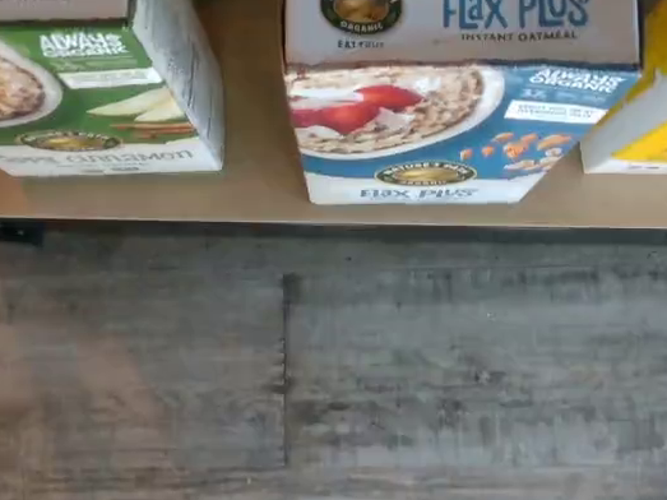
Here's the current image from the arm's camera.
Operator: distance point (96,434) and point (32,132)
I need it in millimeters. Answer in a sentence.
Robot: The real-world distance between point (96,434) and point (32,132) is approximately 245 millimetres.
Operator: From this vantage point, how far off is point (293,246), in millimeters? Answer in a sentence.
Robot: In camera coordinates, point (293,246) has a depth of 538 millimetres.
Operator: is point (65,412) behind point (15,79) depth-wise
Robot: yes
Operator: Along the viewing direction, how far away is point (489,83), in millimeters? Answer in a sentence.
Robot: Point (489,83) sits 281 millimetres from the camera.
Operator: If I'm looking through this camera, how far away is point (96,434), in millimeters? Answer in a sentence.
Robot: Point (96,434) is at a depth of 530 millimetres.
